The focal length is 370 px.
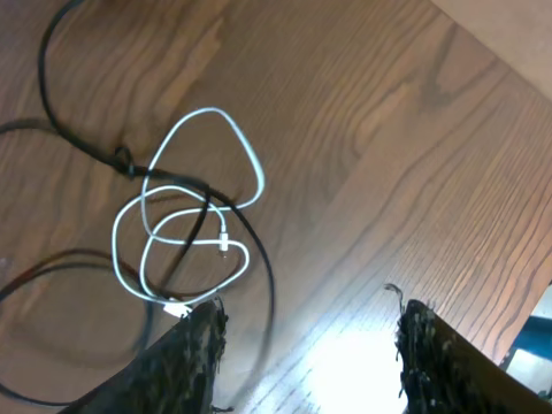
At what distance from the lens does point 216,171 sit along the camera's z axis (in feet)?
1.237

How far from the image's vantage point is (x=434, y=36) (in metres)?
0.392

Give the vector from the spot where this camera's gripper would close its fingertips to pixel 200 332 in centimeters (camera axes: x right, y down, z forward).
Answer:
(-2.3, -0.8, -1.4)

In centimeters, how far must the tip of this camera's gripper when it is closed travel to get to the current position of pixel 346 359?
32.8

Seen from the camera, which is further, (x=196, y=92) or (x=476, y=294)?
(x=476, y=294)

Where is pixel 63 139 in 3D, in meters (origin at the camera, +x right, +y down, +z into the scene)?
(-0.199, -0.064, 0.366)

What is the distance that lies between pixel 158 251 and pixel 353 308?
0.680 feet

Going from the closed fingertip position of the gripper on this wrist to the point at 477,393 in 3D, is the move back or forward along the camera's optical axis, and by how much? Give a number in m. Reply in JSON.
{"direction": "back", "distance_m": 0.038}

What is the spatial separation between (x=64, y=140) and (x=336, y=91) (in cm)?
26.9

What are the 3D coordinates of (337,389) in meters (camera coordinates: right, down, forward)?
(0.066, 0.192, 0.389)

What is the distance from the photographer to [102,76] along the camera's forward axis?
14.49 inches

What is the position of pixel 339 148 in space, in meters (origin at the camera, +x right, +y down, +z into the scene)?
(0.067, -0.061, 0.386)

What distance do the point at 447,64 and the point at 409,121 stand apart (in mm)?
78

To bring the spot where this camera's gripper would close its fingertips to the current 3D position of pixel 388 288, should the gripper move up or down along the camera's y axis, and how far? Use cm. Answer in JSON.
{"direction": "down", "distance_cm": 5.2}

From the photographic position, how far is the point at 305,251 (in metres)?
0.385

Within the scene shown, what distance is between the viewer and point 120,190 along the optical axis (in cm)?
37.0

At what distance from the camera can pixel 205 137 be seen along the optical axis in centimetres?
37.6

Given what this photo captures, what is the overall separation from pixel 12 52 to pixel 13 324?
0.832 feet

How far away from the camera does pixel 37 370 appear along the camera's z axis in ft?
1.204

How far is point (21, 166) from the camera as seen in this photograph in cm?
36.4

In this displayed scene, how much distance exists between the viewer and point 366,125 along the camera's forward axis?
1.273 feet

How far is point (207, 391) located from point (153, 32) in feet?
1.219

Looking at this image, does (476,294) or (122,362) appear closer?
(122,362)

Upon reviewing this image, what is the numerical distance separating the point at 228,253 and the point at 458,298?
25.6 centimetres

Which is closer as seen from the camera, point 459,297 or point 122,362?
point 122,362
